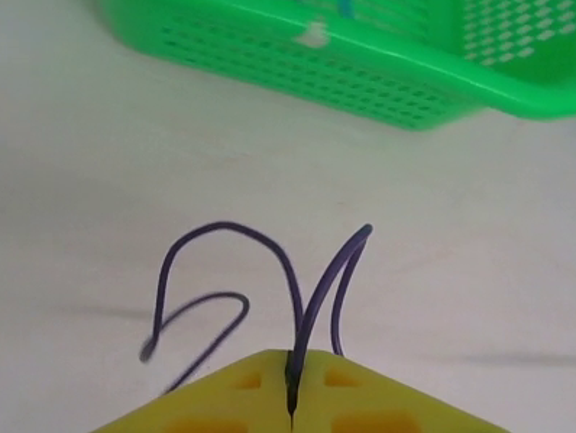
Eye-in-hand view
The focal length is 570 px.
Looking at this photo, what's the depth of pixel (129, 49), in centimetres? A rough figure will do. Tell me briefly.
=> The distance from the camera to pixel (129, 49) is 27 cm.
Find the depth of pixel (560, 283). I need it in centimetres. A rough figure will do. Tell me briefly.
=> Pixel (560, 283) lies at roughly 32 cm from the camera.
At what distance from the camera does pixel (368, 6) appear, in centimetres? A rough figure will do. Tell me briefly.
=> The range from the camera to pixel (368, 6) is 33 cm.
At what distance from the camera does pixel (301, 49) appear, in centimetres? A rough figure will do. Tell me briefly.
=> The camera sees pixel (301, 49) at a depth of 23 cm.
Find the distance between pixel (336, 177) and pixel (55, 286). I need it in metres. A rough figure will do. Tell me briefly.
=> The segment joining pixel (336, 177) and pixel (55, 286) has a length of 0.14 m.
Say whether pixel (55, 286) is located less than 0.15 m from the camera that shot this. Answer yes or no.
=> No
